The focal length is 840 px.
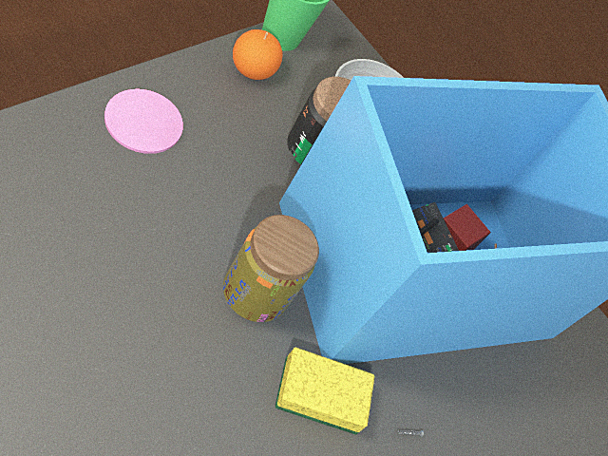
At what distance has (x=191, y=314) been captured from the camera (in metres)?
0.841

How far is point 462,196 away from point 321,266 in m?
0.260

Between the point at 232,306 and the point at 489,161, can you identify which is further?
the point at 489,161

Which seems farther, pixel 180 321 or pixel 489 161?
pixel 489 161

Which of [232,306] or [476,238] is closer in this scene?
[232,306]

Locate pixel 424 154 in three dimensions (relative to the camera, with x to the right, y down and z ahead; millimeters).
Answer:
(132, -81, 919)

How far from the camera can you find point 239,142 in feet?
3.214

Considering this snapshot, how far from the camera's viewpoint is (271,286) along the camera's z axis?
0.795 m

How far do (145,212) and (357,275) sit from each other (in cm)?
24.6

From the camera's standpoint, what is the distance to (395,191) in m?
0.722

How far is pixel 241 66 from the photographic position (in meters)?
1.008

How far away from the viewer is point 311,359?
83.0 centimetres

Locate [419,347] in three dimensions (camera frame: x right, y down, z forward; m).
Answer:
(0.122, 0.126, 0.887)

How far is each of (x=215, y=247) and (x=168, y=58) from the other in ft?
0.861

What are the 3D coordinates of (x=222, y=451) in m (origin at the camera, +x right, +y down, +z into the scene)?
(-0.076, 0.208, 0.779)

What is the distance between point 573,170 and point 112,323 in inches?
20.60

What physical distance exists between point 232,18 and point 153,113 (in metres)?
1.568

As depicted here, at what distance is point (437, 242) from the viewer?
3.095ft

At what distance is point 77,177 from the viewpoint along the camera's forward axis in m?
0.879

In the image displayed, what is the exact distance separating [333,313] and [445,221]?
0.205 metres

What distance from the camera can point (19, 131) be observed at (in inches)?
34.79
